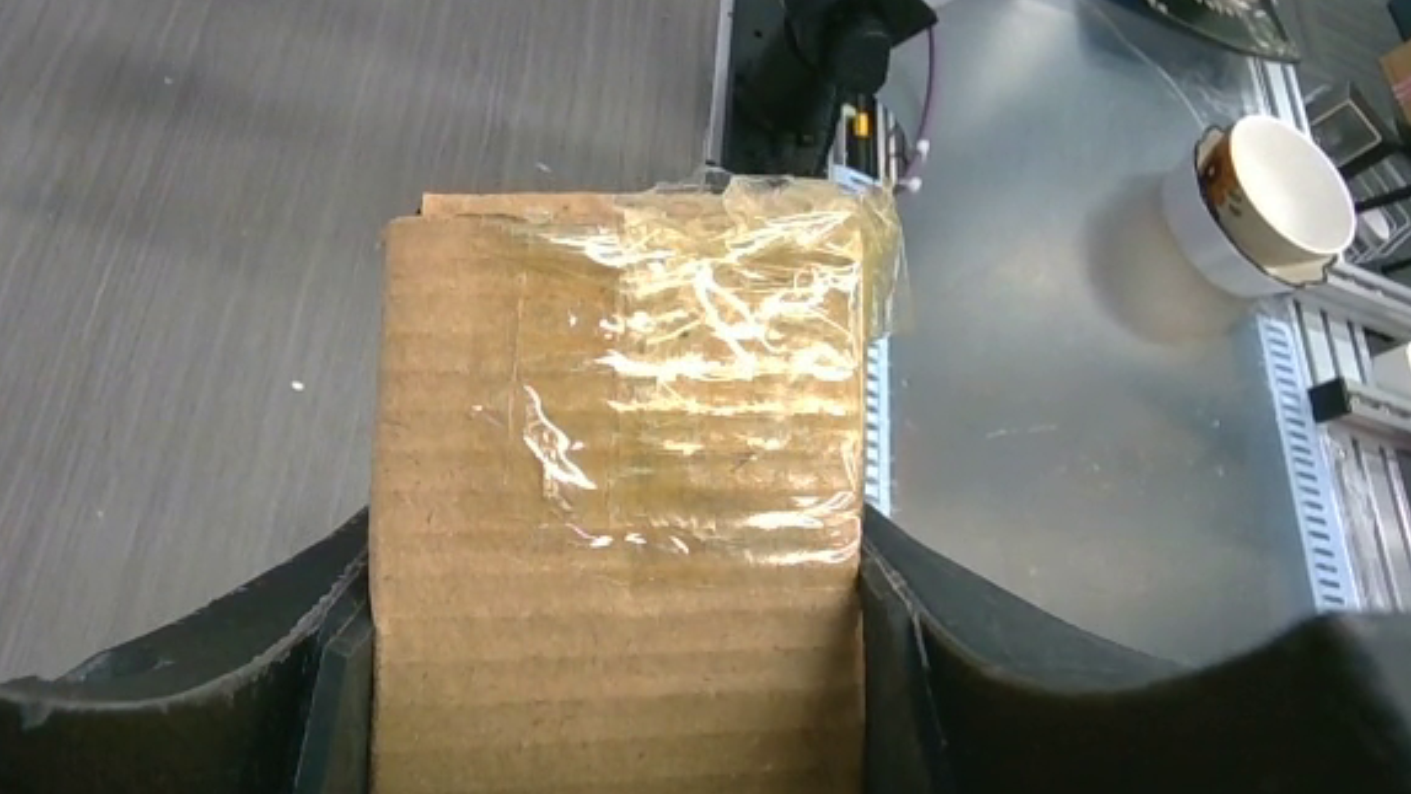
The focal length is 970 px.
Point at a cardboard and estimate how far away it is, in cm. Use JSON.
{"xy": [623, 723], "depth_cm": 9.2}
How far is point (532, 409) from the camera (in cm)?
9.7
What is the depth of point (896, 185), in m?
0.637
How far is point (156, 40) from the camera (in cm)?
48.2
